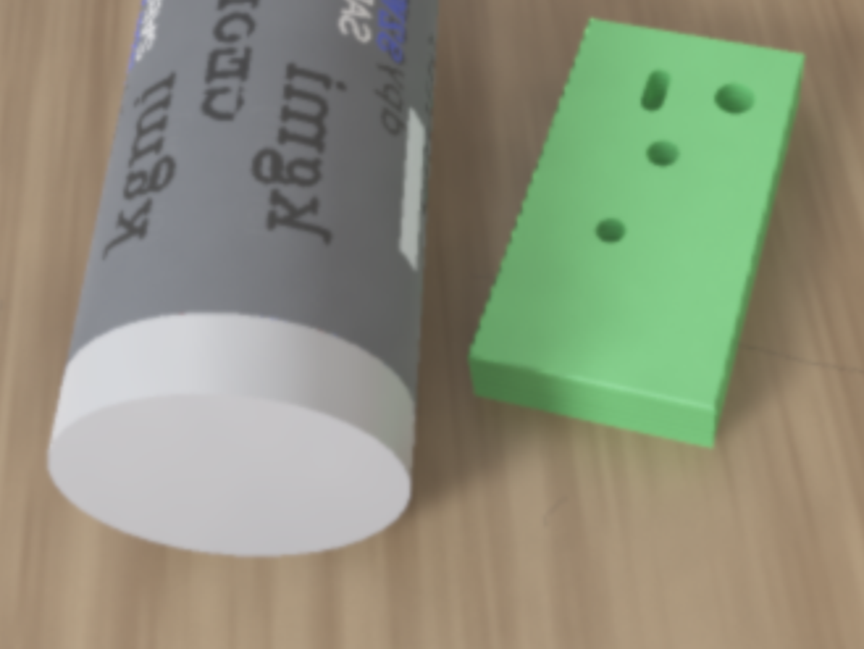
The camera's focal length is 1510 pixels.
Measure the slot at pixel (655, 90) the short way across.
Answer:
0.2 in
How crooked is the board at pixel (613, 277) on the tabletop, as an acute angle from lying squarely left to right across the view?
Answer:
72°
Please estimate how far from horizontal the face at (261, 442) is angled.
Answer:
90°
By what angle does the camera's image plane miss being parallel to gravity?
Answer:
57°
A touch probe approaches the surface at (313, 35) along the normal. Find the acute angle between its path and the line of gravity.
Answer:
25°
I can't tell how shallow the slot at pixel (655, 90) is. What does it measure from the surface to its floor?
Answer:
0.4 in
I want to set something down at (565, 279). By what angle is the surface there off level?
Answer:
0°
